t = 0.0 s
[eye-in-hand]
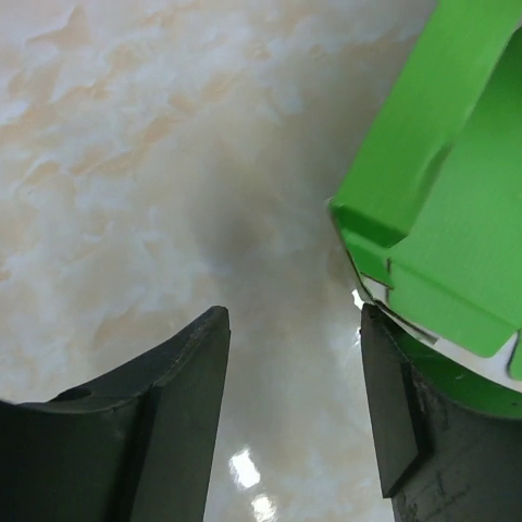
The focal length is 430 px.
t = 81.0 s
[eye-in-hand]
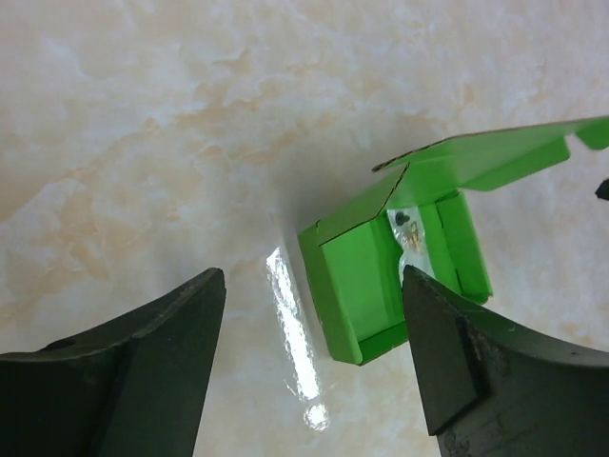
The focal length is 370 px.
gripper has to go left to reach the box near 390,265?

No.

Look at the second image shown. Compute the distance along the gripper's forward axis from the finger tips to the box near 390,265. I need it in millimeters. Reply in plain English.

I'd say 66 millimetres.

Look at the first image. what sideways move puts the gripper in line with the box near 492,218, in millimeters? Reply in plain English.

About 100 millimetres right.

